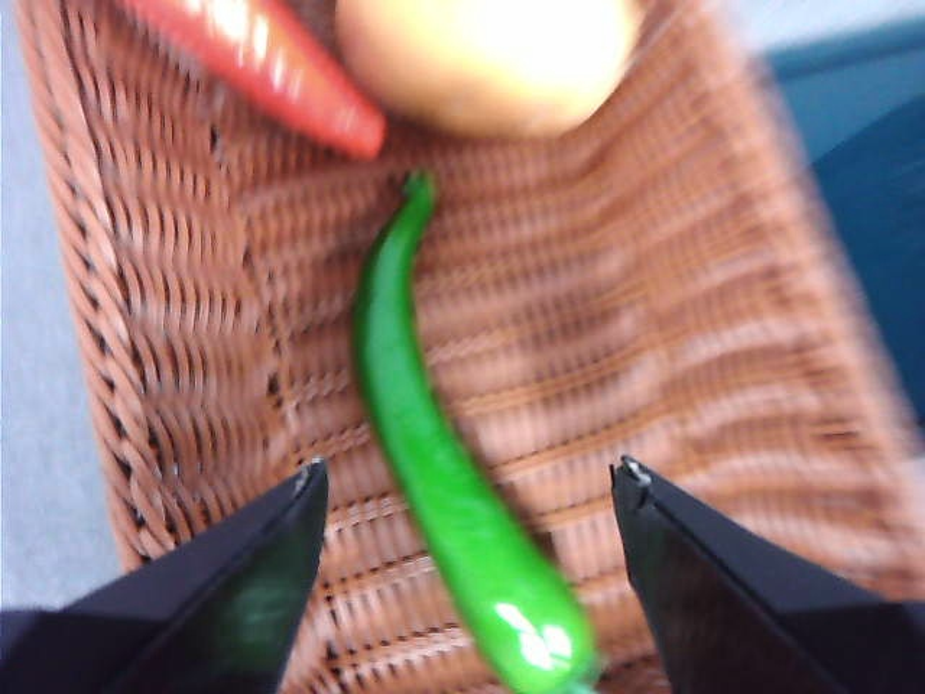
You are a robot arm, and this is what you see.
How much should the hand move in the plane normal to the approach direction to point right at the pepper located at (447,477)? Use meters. left by 0.008 m / down by 0.033 m
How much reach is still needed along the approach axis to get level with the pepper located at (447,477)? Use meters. 0.054 m
